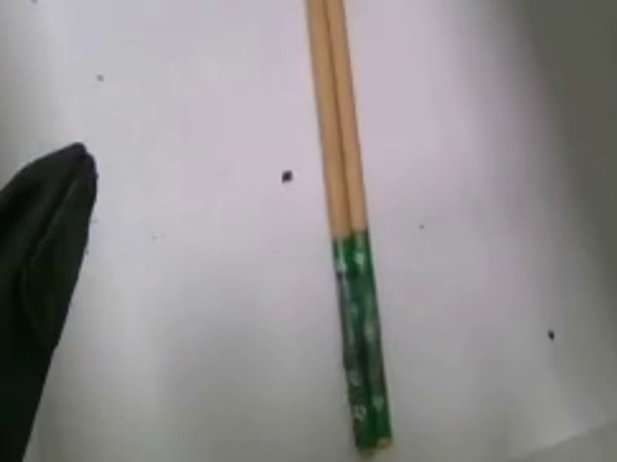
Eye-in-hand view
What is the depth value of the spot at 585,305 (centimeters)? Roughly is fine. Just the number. 31
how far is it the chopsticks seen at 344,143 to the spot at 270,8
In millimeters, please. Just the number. 57
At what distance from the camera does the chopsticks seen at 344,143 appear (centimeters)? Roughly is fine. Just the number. 30
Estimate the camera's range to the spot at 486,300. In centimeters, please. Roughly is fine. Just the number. 30
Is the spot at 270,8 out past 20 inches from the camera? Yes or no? no
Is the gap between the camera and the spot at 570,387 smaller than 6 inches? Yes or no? no
